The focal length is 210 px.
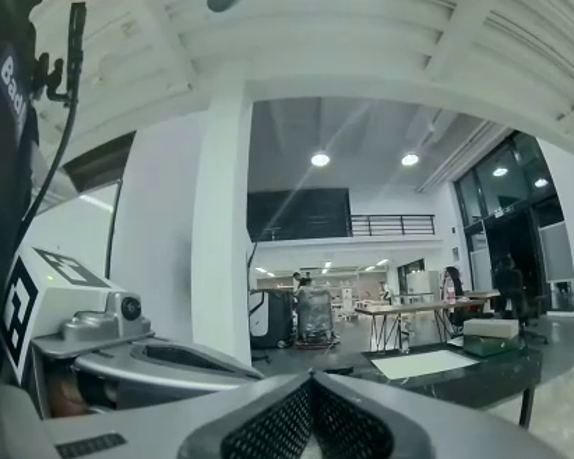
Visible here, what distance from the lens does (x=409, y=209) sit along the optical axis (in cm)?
630.5

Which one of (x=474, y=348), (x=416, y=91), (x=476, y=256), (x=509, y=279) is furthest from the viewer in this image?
(x=476, y=256)

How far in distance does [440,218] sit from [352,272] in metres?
3.688

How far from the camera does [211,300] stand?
92.7 cm

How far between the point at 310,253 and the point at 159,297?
4945 millimetres

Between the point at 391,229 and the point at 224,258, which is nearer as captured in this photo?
the point at 224,258

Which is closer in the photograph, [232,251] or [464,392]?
[464,392]

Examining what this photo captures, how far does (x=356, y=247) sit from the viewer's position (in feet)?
20.275

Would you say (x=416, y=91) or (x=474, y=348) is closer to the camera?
(x=474, y=348)

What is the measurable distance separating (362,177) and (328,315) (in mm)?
5112

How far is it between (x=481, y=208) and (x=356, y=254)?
160.69 inches

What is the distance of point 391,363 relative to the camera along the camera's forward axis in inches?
29.04

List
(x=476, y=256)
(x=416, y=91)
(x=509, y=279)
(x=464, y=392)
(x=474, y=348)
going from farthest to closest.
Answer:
(x=476, y=256) > (x=509, y=279) > (x=416, y=91) > (x=474, y=348) > (x=464, y=392)

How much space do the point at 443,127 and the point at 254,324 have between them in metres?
6.610

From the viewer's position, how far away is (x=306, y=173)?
6.896 metres

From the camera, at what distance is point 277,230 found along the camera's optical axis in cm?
666.5

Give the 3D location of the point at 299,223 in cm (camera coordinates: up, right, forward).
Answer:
(18.1, 38.8, 662.9)

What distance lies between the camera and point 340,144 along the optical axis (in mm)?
5833

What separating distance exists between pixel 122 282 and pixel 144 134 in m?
1.358

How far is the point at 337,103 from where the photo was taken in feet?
15.296

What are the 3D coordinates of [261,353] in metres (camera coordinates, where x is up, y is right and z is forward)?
(-1.796, -0.413, 2.757)

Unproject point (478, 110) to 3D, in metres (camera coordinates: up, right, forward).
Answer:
(1.158, 1.633, 1.352)

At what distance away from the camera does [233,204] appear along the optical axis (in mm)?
1073
